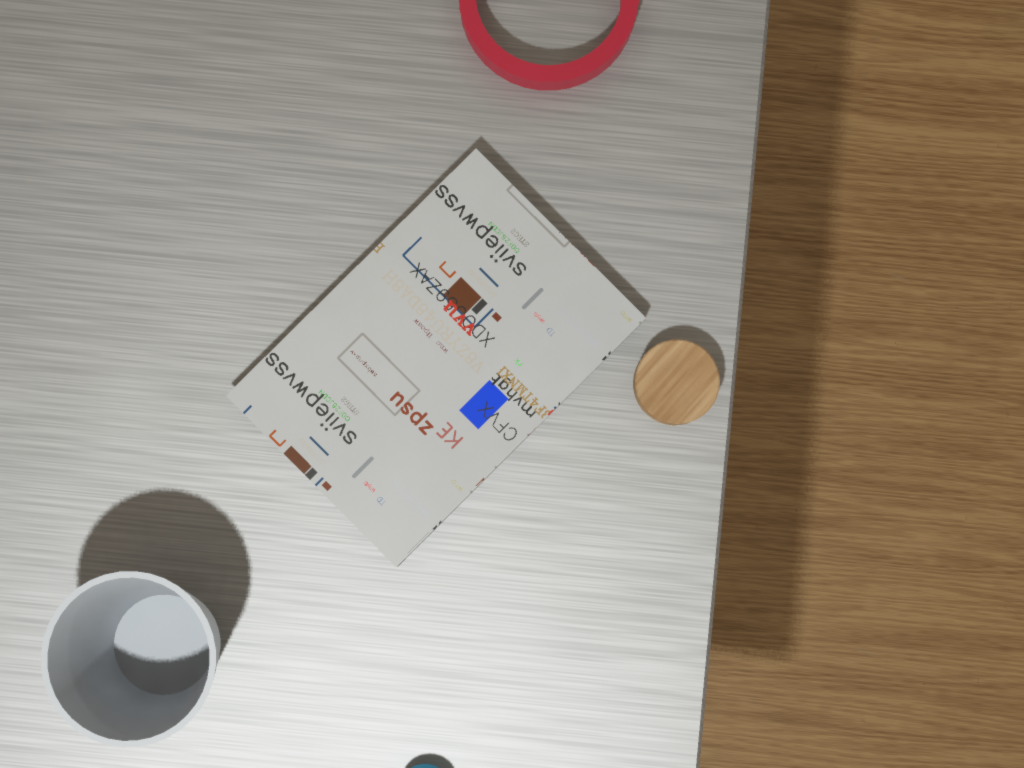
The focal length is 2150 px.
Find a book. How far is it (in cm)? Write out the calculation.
Location: (436, 357)
Edges: (311, 481), (559, 233)
Span in the image = √((559 − 311)² + (481 − 233)²) = 351 px
Physical span ≈ 18.1 cm
Distance = focal length × physical span / span in the image = 2150 × 18.1 / 351 = 110.9 cm
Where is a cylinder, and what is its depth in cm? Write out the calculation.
Location: (676, 382)
Edges: (646, 413), (707, 352)
Span in the image = √((707 − 646)² + (413 − 352)²) = 86 px
Physical span ≈ 4.4 cm
Distance = focal length × physical span / span in the image = 2150 × 4.4 / 86 = 110.0 cm
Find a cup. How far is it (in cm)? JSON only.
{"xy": [129, 658], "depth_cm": 111.3}
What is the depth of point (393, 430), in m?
1.105
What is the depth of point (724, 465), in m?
1.123
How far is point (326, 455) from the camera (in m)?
1.104
